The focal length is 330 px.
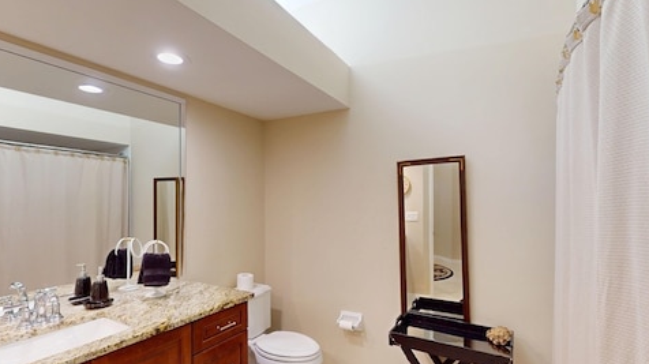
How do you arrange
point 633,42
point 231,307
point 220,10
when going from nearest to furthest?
1. point 633,42
2. point 220,10
3. point 231,307

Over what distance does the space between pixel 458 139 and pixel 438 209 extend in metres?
0.47

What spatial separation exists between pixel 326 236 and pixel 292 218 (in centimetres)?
36

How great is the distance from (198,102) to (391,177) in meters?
1.49

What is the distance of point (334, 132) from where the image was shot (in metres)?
2.63

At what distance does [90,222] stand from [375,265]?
1.87m

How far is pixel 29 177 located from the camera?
62.9 inches

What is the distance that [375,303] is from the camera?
7.95 ft

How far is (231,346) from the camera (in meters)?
1.79

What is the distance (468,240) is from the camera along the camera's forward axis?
84.3 inches

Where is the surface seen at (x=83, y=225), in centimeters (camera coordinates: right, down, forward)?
(-136, 25, 180)

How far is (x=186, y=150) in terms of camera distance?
7.45 ft

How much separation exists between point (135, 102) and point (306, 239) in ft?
5.15

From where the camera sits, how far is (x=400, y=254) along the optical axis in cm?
233

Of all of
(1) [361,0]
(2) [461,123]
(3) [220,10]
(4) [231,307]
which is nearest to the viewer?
(3) [220,10]

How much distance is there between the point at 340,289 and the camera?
256cm

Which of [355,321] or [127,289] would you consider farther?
[355,321]

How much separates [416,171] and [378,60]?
872mm

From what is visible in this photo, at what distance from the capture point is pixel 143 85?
80.6 inches

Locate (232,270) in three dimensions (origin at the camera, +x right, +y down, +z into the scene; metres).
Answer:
(-0.75, 0.72, 2.59)

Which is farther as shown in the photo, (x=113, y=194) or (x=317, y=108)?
(x=317, y=108)

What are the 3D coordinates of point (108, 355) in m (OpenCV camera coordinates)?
(-0.86, 0.69, 1.23)

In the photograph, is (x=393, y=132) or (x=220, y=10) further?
(x=393, y=132)
